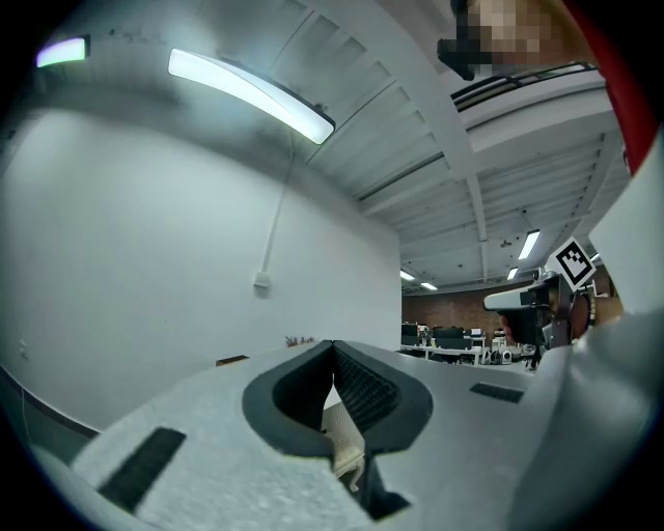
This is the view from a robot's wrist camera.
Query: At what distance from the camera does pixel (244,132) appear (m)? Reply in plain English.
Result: The depth is 1.08 m.
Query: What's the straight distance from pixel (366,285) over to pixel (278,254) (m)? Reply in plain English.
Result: Just about 1.02 m.
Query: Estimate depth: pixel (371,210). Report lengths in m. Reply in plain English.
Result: Depth: 1.84 m.
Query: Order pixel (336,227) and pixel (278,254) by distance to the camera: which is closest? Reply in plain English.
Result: Looks like pixel (278,254).
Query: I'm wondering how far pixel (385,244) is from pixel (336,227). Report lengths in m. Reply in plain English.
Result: About 0.92 m, straight-line.
